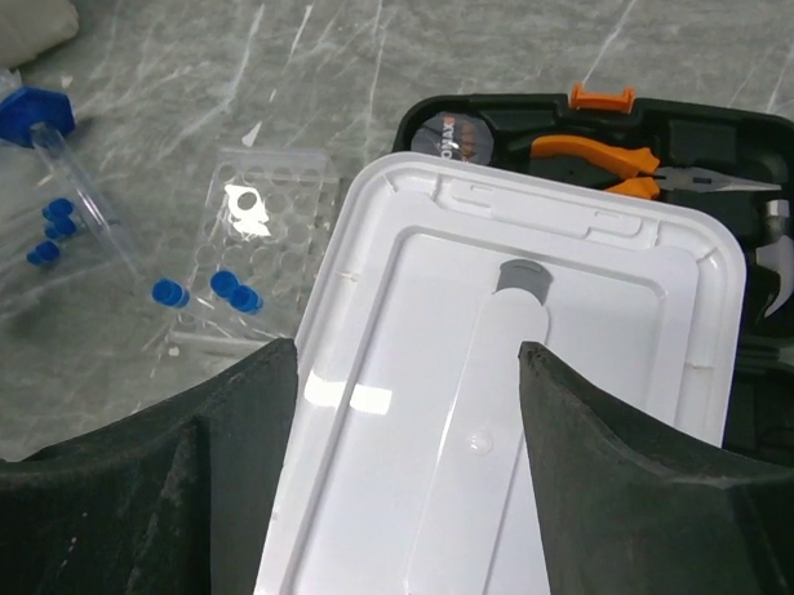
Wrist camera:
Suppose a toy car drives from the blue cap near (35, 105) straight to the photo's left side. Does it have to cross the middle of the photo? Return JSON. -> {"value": "no"}
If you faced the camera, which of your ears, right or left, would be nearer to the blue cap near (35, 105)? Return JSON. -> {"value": "right"}
